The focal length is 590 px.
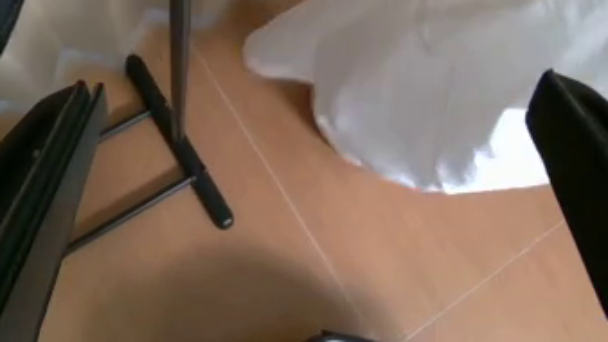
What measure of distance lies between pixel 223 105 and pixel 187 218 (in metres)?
0.261

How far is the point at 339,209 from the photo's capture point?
1.298 m

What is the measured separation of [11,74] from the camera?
100.7 cm

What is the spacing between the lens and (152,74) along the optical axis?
1.273 meters

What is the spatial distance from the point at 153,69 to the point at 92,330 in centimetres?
55.6

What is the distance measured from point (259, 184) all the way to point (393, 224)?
30.4cm

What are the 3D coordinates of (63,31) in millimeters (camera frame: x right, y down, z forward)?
(-468, -272, 1107)

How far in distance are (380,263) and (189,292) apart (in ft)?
1.332

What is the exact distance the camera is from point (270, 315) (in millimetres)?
1226

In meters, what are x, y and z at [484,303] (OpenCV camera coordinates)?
(0.388, 0.282, 1.316)

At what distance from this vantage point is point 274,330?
122.2 cm

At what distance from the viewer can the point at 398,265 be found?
129.8 centimetres

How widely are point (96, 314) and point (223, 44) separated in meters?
0.635

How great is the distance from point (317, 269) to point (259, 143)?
29.6cm

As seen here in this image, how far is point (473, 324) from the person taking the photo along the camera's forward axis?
1.302 meters

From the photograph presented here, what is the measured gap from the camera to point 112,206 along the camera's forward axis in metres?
1.210

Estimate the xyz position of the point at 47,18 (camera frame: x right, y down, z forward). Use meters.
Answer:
(-0.476, -0.282, 1.049)

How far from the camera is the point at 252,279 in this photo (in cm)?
123.5
